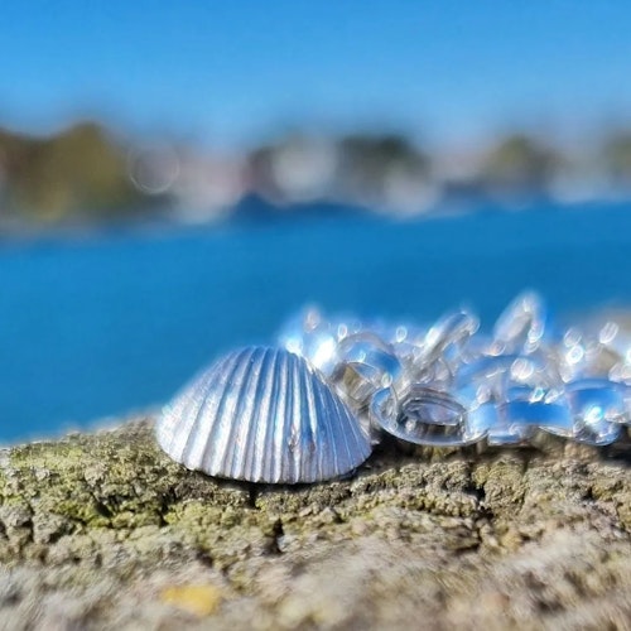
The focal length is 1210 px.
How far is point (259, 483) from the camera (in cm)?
8.6
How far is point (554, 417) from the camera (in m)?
0.094
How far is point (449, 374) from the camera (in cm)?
10.1
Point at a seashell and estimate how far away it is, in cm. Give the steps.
Position in the image: (263, 420)
Edges: (164, 410), (369, 438)
Size in the image = sqrt((369 - 164)^2 + (438 - 410)^2) = 207 px
Actual size ≈ 1.5 cm
Distance from the camera = focal length * actual size / size in the image = 1210 * 1.5 / 207 = 8.8 cm
